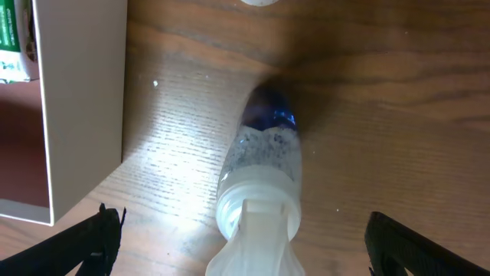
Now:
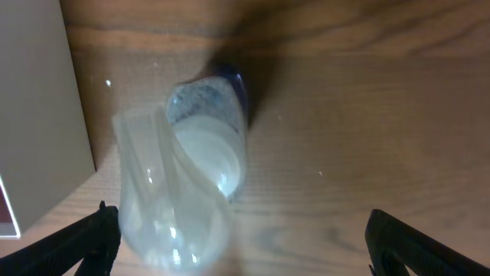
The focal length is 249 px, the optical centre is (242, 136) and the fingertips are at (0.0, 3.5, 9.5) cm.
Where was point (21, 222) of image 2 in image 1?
[56, 208]
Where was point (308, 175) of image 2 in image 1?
[325, 209]
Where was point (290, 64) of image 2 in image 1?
[337, 105]
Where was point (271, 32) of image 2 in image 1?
[328, 72]
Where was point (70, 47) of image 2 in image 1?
[126, 43]
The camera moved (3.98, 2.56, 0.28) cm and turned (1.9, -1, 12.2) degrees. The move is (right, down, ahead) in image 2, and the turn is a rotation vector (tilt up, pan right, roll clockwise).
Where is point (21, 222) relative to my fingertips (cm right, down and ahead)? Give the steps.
In image 1: (56, 208)
Lens distortion: small
Corrected for the turn = (56, 208) rotated by (-1.9, 1, -12.2) degrees = (81, 253)
Shift in x = 81 - 21 = 60 px
Pixels from centre = 81 - 242 = -161 px
Depth = (focal length × move right - pixels from centre × move ahead) / shift = (249 × 3.98 - (-161) × 0.28) / 60 = (991.02 - (-45.08)) / 60 = 1036.1 / 60 = 17.3 cm
Right of the camera ≈ -15.6 cm
Down from the camera ≈ 6.0 cm
Offset = (right, down, depth) - fingertips = (-15.6, 6.0, 17.3) - (0.0, 3.5, 9.5) = (-15.6, 2.5, 7.8) cm
Between the fingers? no
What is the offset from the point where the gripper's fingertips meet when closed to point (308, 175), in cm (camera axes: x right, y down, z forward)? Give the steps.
In image 1: (325, 209)
Lens distortion: small
Corrected for the turn = (325, 209) rotated by (-1.9, 1, -12.2) degrees = (345, 198)
Shift in x = 345 - 308 = 37 px
Pixels from centre = 345 - 242 = 103 px
Depth = (focal length × move right - pixels from centre × move ahead) / shift = (249 × 3.98 - 103 × 0.28) / 37 = (991.02 - 28.84) / 37 = 962.18 / 37 = 26.0 cm
Right of the camera = (x - centre x) × depth / focal length = (308 - 242) × 26.0 / 249 = 6.9 cm
Down from the camera = (y - centre y) × depth / focal length = (175 - 136) × 26.0 / 249 = 4.1 cm
Offset = (right, down, depth) - fingertips = (6.9, 4.1, 26.0) - (0.0, 3.5, 9.5) = (6.9, 0.6, 16.5) cm
Between the fingers? no
